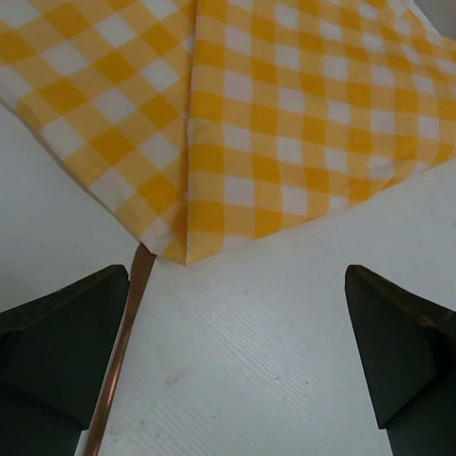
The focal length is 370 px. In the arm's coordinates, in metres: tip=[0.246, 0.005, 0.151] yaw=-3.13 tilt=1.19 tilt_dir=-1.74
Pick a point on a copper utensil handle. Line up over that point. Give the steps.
Copper utensil handle: at (142, 263)
Where the gripper would land: (170, 301)
Offset right in the picture: about -0.022 m
Offset up in the picture: about 0.027 m
Picture right, in the arm's axes = (cos(yaw), sin(yaw)) = (cos(-3.13), sin(-3.13)) = (-1.000, -0.012)
Picture up, in the arm's axes = (-sin(yaw), cos(yaw)) = (0.012, -1.000)
Move = offset right * picture right + offset up * picture up = -0.022 * (-1.000, -0.012) + 0.027 * (0.012, -1.000) = (0.022, -0.027) m
New position = tip + move = (0.246, 0.005) + (0.022, -0.027) = (0.268, -0.022) m
Length of the move = sqrt(0.022^2 + (-0.027)^2) = 0.035 m
Already lined up (within 0.02 m)? 0.035 >= 0.02, so no
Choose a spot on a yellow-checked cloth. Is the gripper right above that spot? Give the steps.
Yellow-checked cloth: at (313, 104)
Where the gripper would land: (170, 301)
Offset right in the picture: about 0.125 m
Offset up in the picture: about 0.190 m
Picture right, in the arm's axes = (cos(yaw), sin(yaw)) = (cos(-3.13), sin(-3.13)) = (-1.000, -0.012)
Picture up, in the arm's axes = (-sin(yaw), cos(yaw)) = (0.012, -1.000)
Move = offset right * picture right + offset up * picture up = 0.125 * (-1.000, -0.012) + 0.190 * (0.012, -1.000) = (-0.123, -0.192) m
New position = tip + move = (0.246, 0.005) + (-0.123, -0.192) = (0.123, -0.187) m
Length of the move = sqrt((-0.123)^2 + (-0.192)^2) = 0.228 m
Lined up (within 0.02 m)? 0.228 >= 0.02, so no
